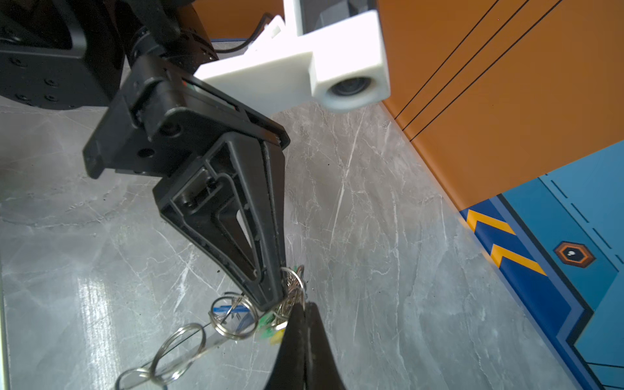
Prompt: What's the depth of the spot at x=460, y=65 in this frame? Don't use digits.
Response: forty-five centimetres

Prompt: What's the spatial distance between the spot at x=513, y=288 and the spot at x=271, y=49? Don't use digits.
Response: sixty-seven centimetres

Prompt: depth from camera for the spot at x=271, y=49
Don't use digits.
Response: nine centimetres

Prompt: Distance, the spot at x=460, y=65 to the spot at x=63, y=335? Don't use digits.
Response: seventy-three centimetres

